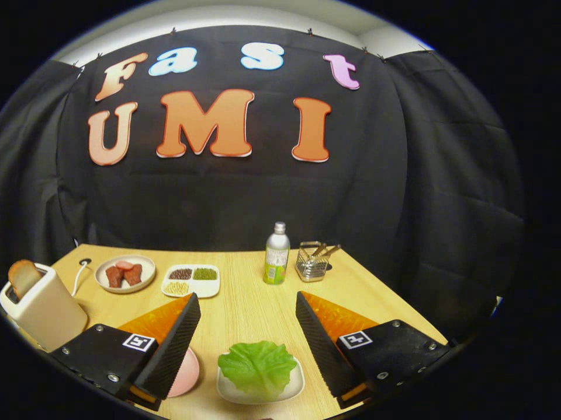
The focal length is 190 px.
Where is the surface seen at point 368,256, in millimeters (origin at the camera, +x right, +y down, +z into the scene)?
(449, 255, 865)

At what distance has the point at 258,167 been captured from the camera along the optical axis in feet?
2.27

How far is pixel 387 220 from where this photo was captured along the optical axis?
2.667 ft

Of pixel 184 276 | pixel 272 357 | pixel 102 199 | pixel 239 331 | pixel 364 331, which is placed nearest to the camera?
pixel 364 331

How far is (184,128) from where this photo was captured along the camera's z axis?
1.902 feet

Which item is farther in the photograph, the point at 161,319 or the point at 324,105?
the point at 324,105

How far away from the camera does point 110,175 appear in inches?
22.33

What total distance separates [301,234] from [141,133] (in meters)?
0.82

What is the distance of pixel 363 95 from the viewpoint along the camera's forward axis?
2.184 feet

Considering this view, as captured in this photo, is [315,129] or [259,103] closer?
[259,103]

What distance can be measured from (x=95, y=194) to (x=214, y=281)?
754 mm

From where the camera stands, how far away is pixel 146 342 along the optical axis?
49 millimetres

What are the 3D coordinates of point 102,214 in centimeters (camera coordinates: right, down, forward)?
(-81.8, 1.2, 60.6)

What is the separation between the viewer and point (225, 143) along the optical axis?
0.63 metres

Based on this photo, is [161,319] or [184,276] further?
[184,276]

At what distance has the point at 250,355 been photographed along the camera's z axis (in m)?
0.23

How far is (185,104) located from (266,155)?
0.39 m

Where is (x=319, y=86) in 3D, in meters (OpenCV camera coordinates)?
(0.190, -0.585, 0.626)

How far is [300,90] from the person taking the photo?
618 millimetres

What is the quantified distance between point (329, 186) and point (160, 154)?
0.68 metres

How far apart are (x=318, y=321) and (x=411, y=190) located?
0.88 m

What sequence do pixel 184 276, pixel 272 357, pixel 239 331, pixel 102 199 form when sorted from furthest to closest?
1. pixel 102 199
2. pixel 184 276
3. pixel 239 331
4. pixel 272 357

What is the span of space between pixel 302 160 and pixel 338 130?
0.22 meters
